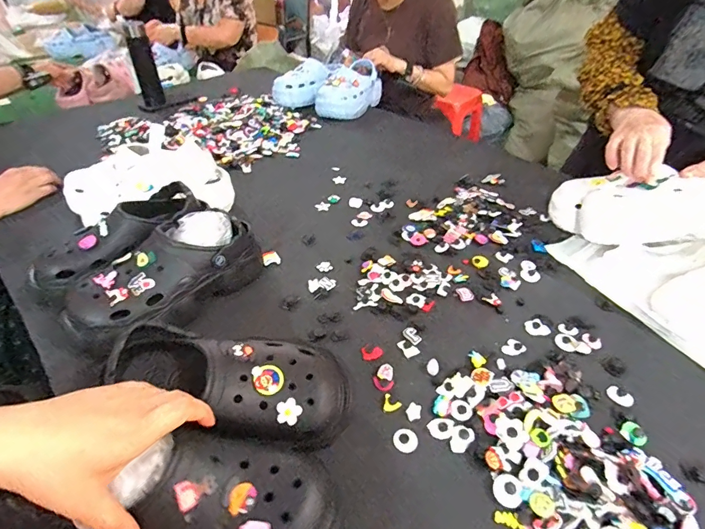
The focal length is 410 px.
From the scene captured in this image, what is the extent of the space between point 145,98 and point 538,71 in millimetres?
2073

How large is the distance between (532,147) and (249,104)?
1.858m

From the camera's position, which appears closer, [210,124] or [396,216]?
[396,216]

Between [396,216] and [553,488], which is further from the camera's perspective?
[396,216]

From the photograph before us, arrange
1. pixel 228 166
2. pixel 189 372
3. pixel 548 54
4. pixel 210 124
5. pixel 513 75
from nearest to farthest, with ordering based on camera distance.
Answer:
pixel 189 372
pixel 228 166
pixel 210 124
pixel 548 54
pixel 513 75

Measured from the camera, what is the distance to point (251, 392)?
1.261ft

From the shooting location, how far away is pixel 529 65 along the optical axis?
2.303 metres

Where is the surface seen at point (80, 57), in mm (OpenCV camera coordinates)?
(-1226, -935, 1828)

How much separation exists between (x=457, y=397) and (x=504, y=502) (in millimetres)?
117

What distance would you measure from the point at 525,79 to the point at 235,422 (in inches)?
102.54

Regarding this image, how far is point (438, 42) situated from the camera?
1.269 m

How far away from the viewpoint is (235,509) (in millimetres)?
318

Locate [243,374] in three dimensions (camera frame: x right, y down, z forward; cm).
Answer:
(-10.5, 10.6, 39.0)

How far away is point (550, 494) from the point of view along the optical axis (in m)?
0.398

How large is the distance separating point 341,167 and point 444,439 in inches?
26.05

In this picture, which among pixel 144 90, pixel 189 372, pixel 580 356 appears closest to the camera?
pixel 189 372

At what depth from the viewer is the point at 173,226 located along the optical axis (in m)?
0.561

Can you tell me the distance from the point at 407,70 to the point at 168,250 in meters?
1.033

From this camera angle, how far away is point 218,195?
0.749 m

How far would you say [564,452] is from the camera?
41.8 cm

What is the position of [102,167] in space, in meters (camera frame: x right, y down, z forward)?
(-0.462, -0.179, 0.751)

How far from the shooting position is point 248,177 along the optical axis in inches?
35.49

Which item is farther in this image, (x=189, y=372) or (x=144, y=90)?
(x=144, y=90)
